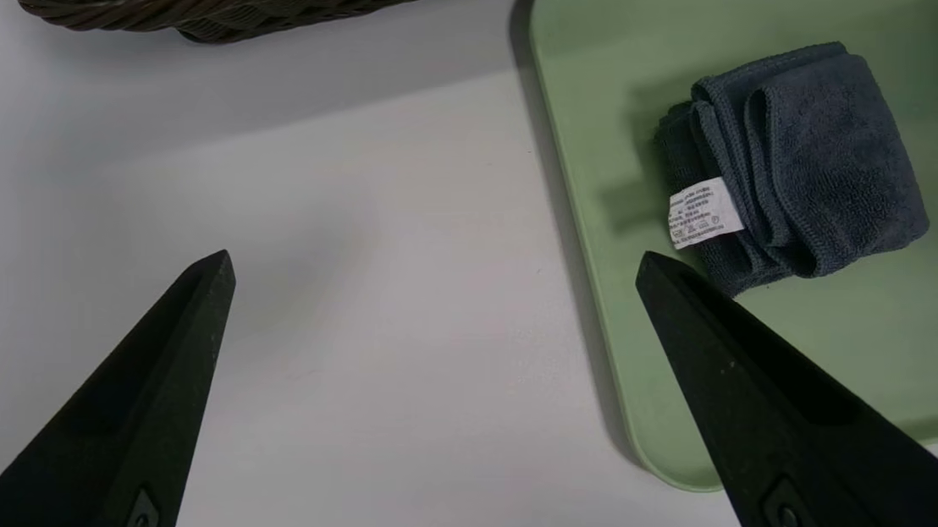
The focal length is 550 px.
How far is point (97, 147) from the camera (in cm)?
28.8
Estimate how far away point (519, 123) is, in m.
0.281
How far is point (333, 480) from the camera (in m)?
0.274
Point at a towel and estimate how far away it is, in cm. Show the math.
Position in the image: (802, 159)
Edge pixels: (746, 65), (817, 276)
Size in the image = √((817 - 746)² + (276 - 65)²) = 223 px
Actual size ≈ 9.7 cm
Distance = focal length · actual size / size in the image = 550 · 9.7 / 223 = 23.9 cm
